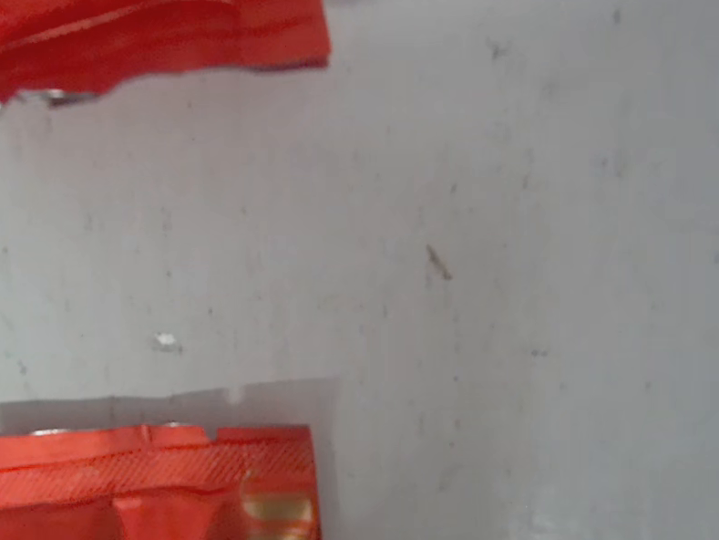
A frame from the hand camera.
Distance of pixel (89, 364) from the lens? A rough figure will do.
9 centimeters
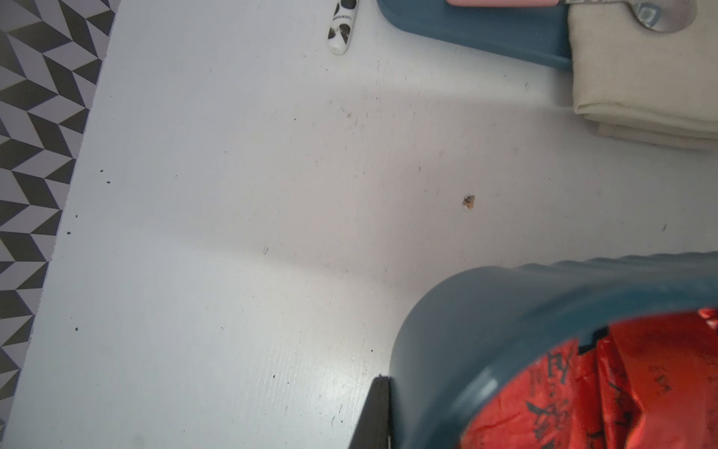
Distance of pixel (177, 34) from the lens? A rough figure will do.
23 centimeters
